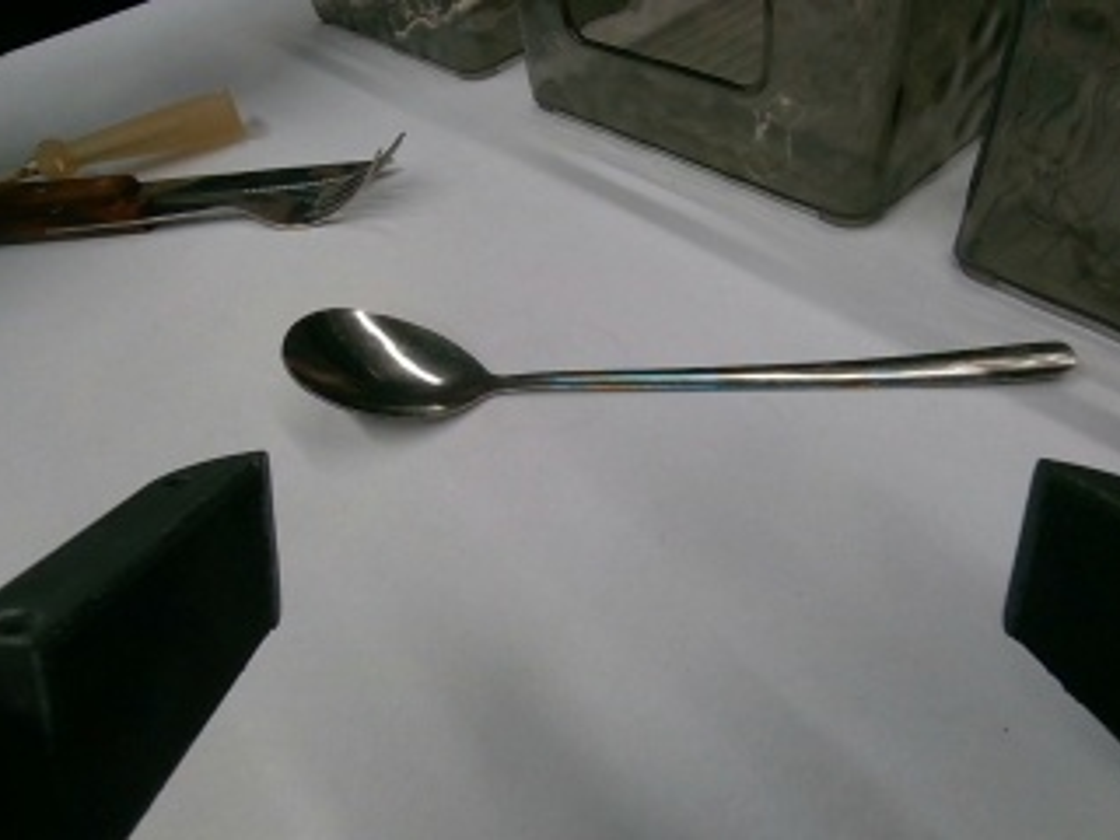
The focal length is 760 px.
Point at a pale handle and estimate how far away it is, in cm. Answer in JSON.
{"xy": [190, 127], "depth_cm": 31.3}
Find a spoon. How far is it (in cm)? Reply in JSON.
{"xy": [379, 365], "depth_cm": 18.7}
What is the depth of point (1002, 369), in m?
0.167
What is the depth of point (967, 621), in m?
0.134
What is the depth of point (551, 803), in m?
0.126
